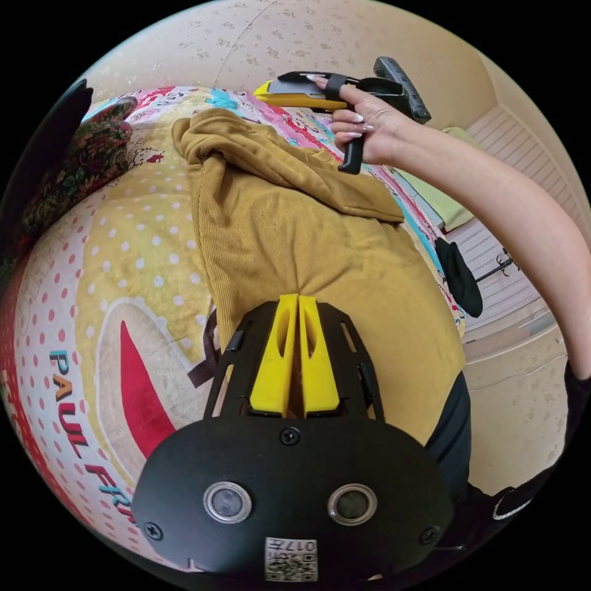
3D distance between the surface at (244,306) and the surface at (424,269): 15.4 in
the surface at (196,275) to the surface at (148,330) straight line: 2.0 in
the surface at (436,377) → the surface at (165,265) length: 13.9 in
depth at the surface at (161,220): 4.3 in
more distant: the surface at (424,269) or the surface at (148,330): the surface at (424,269)
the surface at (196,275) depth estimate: 4.3 in
